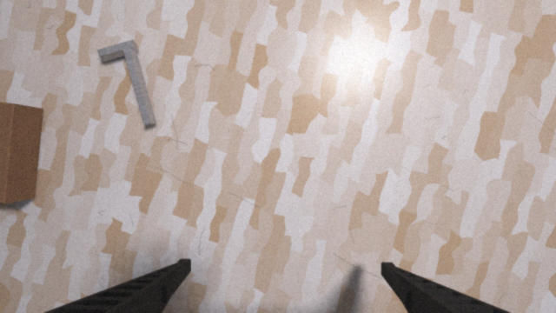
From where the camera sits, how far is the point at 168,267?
0.14 meters

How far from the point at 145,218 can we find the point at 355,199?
14.4cm

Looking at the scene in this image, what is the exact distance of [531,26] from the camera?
16.7 cm

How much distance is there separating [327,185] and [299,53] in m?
0.09

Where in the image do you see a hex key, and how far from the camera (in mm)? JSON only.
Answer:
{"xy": [135, 76], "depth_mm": 165}

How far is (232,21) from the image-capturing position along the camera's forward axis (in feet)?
0.56

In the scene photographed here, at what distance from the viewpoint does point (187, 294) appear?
176mm

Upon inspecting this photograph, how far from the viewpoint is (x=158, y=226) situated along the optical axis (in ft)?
0.57

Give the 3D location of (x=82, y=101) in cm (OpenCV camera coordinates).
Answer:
(-13.3, -3.8, 17.4)

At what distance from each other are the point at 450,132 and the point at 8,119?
0.913 ft

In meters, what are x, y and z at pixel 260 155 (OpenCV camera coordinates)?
(-0.012, -0.001, 0.172)

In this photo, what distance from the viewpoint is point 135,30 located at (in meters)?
0.17

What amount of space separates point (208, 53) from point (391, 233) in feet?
0.57

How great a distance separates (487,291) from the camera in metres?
0.17

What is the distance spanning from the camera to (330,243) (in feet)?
0.57

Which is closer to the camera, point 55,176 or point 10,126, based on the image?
point 10,126
